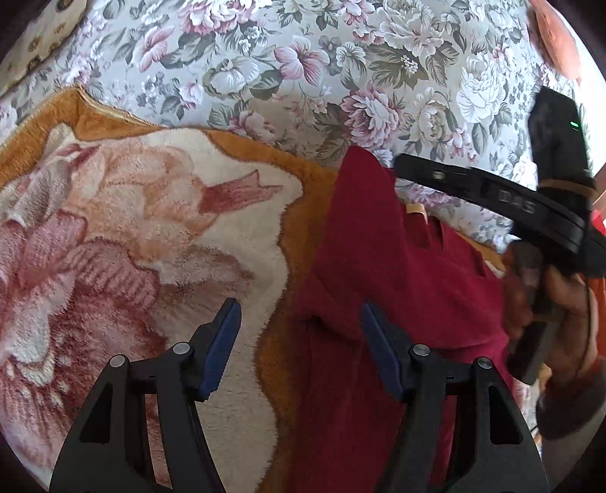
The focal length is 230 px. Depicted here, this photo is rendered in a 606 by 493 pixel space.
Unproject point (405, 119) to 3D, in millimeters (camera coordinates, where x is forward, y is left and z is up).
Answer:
(245, -135, 165)

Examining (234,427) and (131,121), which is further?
(131,121)

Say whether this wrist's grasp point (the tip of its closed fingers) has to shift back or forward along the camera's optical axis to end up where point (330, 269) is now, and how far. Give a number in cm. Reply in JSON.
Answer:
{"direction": "forward", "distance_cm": 2.4}

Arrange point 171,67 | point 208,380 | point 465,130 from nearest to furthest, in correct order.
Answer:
point 208,380 < point 171,67 < point 465,130

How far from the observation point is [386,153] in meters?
0.278

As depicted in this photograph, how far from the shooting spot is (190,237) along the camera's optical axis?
168 mm

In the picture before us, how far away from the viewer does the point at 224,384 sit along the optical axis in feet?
0.403

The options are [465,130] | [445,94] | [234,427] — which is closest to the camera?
[234,427]

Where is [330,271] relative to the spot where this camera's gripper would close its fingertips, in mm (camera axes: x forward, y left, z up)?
(24, -20, 19)

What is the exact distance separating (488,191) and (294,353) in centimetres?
15.6

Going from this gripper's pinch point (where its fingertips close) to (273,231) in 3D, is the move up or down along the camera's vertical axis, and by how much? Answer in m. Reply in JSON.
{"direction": "up", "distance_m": 0.049}

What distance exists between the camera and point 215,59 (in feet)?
0.642

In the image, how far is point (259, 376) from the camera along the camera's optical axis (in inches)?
5.27

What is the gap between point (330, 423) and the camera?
0.365ft

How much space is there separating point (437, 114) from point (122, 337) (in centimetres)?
40.9

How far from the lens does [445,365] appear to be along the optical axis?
0.216ft

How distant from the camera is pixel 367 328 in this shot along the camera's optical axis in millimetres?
101

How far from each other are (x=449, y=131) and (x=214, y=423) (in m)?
0.409

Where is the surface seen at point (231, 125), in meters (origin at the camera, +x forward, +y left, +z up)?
(0.256, 0.086, 0.154)

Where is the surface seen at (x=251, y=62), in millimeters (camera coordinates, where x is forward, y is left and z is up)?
(204, 56, 216)

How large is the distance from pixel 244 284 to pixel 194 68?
0.858 ft

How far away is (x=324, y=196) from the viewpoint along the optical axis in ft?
0.861

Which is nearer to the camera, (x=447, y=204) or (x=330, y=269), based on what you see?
(x=330, y=269)

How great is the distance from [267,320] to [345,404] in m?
0.079

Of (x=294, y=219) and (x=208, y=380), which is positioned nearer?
(x=208, y=380)

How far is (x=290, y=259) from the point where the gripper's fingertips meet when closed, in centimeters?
6.8

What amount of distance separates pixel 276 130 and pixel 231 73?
94 mm
